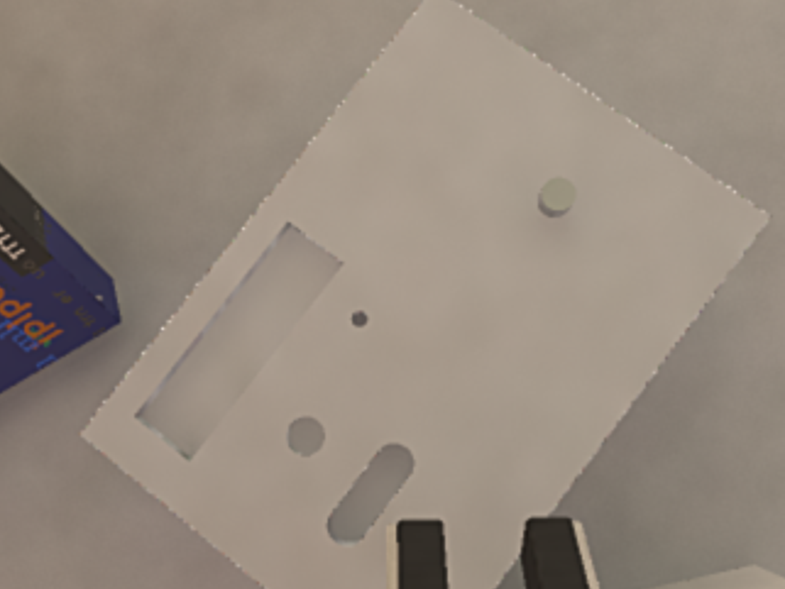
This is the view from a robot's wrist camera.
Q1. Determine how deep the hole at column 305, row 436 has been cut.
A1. 0.4 cm.

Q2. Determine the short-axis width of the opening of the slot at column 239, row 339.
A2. 2.1 cm.

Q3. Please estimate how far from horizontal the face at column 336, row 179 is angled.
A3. 0°.

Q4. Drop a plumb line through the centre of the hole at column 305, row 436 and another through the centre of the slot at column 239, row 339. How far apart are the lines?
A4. 3.4 cm.

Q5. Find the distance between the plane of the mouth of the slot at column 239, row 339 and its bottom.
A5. 0.5 cm.

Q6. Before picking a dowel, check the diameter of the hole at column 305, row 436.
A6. 1.1 cm.

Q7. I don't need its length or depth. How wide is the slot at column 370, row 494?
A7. 1.1 cm.

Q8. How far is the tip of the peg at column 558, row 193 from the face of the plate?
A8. 0.7 cm.

